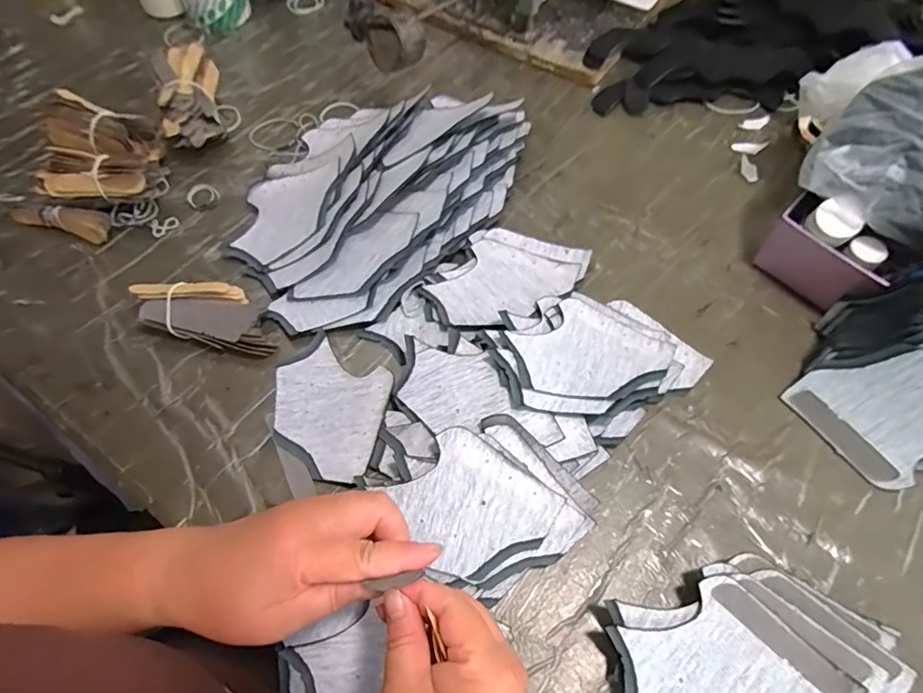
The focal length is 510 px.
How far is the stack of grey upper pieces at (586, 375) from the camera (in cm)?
43.5
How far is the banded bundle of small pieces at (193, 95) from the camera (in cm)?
57.9
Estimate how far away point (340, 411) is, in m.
0.425
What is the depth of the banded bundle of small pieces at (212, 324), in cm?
46.0
